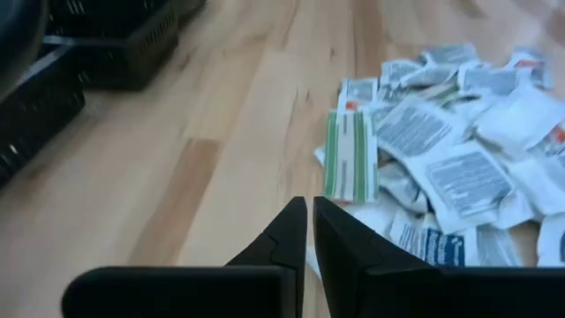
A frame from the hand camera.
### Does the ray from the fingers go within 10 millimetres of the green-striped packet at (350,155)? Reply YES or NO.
NO

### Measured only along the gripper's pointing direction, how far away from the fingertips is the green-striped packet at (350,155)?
Looks like 8.4 centimetres.

